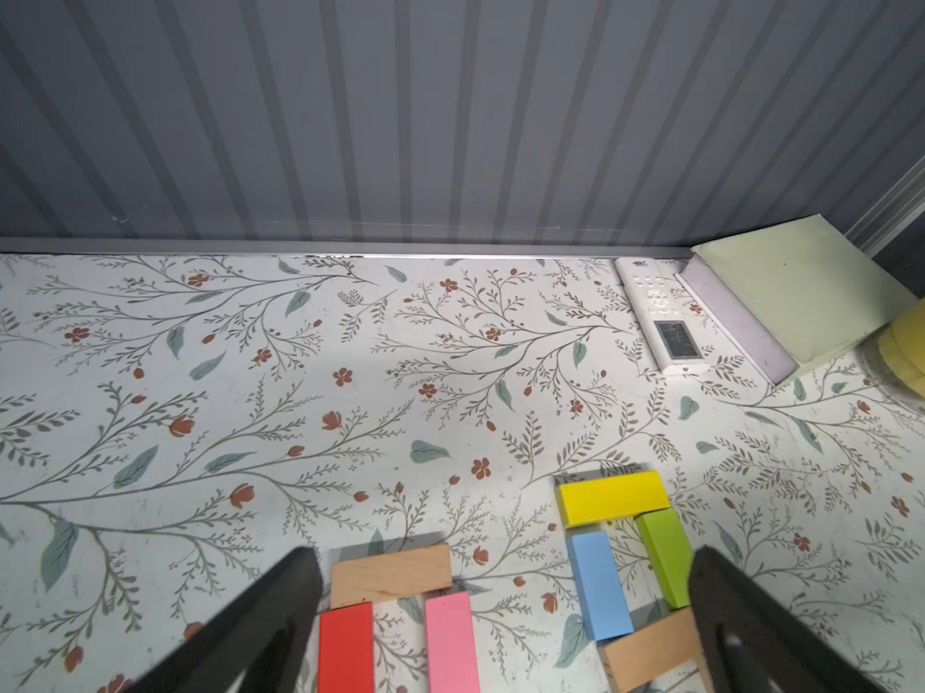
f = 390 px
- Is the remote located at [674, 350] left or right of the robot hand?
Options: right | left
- right
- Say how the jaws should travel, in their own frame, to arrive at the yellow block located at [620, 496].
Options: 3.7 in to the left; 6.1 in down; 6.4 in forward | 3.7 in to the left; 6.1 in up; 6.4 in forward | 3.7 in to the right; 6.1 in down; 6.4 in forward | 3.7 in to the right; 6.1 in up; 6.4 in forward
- 3.7 in to the right; 6.1 in down; 6.4 in forward
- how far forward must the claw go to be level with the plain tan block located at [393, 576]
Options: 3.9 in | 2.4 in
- 3.9 in
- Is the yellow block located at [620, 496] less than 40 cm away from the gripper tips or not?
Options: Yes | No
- Yes
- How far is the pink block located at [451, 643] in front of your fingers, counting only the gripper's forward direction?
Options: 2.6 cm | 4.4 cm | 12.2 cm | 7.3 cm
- 7.3 cm
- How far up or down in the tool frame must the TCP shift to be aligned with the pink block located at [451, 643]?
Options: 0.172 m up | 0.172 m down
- 0.172 m down
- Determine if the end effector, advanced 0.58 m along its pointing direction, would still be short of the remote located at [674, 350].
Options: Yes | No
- No
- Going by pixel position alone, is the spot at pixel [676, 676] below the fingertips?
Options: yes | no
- yes
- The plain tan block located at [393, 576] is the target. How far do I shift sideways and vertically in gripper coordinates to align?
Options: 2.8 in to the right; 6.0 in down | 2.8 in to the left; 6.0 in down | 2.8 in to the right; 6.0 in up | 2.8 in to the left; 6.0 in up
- 2.8 in to the left; 6.0 in down
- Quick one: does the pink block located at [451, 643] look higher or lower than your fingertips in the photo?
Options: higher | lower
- lower
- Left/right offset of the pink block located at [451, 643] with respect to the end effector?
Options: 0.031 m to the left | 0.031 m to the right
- 0.031 m to the left
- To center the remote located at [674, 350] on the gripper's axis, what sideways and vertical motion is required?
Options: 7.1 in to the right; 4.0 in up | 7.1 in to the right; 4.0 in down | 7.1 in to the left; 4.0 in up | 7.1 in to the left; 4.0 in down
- 7.1 in to the right; 4.0 in down
